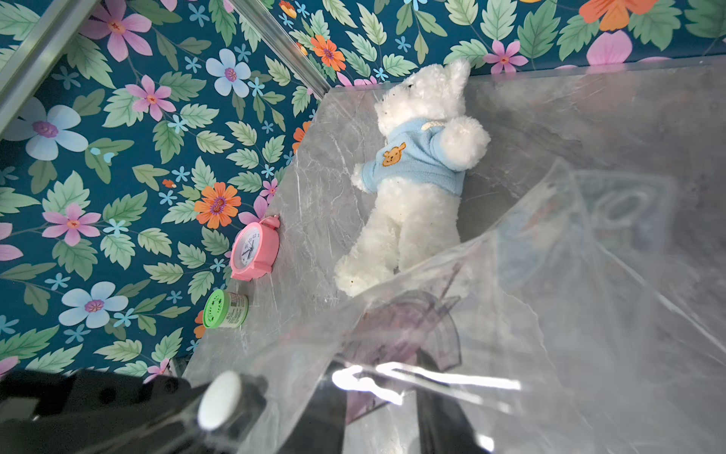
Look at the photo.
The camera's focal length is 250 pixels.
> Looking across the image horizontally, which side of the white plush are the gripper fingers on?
left
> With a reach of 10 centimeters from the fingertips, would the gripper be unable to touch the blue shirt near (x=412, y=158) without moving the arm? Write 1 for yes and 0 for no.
1
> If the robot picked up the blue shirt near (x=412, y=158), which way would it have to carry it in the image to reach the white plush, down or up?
down
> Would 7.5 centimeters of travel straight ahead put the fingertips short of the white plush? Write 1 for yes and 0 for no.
1
